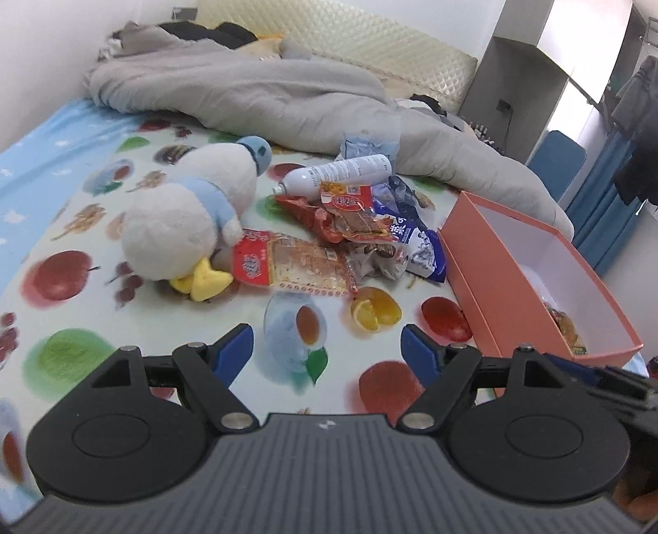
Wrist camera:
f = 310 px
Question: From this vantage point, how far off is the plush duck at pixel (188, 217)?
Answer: 10.3 inches

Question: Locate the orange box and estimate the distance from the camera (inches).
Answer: (485, 288), 15.4 inches

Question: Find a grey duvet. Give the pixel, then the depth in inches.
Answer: (255, 94), 23.3 inches

